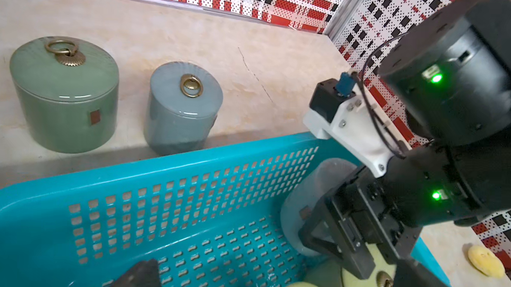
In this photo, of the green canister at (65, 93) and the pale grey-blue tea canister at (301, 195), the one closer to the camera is the green canister.
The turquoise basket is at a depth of 15.7 centimeters.
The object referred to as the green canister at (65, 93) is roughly 11.2 centimeters long.
